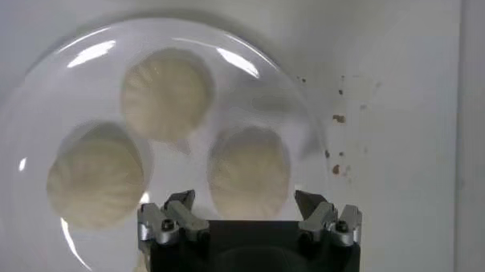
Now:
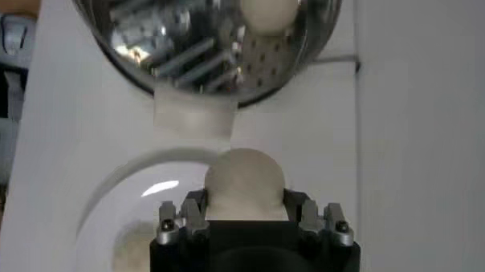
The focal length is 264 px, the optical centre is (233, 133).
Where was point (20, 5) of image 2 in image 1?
out of view
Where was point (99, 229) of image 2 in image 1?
[23, 136]
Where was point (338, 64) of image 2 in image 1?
out of view
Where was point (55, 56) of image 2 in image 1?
out of view
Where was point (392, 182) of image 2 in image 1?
out of view
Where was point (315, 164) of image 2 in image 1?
[390, 38]
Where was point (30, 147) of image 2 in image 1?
out of view
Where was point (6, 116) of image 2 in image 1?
out of view
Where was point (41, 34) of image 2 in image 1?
out of view
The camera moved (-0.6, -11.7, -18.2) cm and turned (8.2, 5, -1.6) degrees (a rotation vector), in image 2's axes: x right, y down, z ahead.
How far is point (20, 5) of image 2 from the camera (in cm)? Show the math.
In image 1: out of view, so can't triangulate
Depth by eye ≈ 110.1 cm
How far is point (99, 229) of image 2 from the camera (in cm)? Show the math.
In image 1: (23, 136)
Lens distortion: small
Corrected for the turn = (23, 136) rotated by (-8.2, -5, 1.6) degrees = (-21, 169)
Parallax in x = -21 - 99 = -120 px
Pixels from centre = -21 - 233 = -254 px
Depth = (focal length * move right - pixels from centre * move ahead) / parallax = (264 * (-0.6) - (-254) * (-18.2)) / (-120) = (-158.4 - 4622.8) / (-120) = -4781.2 / (-120) = 39.8 cm
